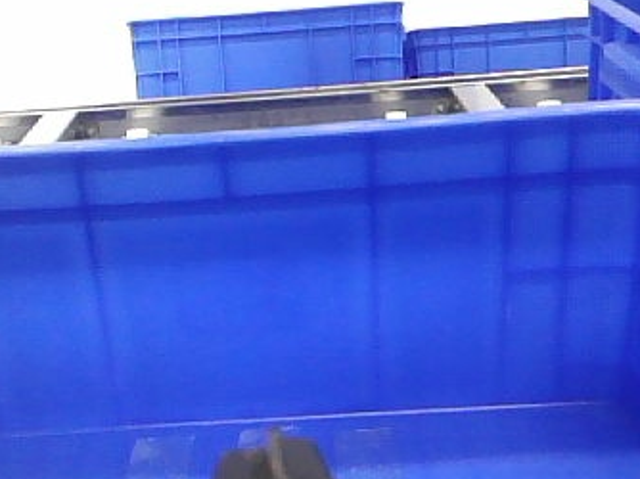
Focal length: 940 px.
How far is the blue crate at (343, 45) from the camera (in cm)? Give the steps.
Actual size ≈ 42.8 cm
Opposite edges: (135, 60), (402, 40)
Apparent size = √((402 - 135)² + (60 - 40)²) = 268 px
Depth = focal length × actual size / apparent size = 940 × 42.8 / 268 = 150.1 cm
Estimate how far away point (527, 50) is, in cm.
183.1
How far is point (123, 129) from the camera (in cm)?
113.7
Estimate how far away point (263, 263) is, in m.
0.467
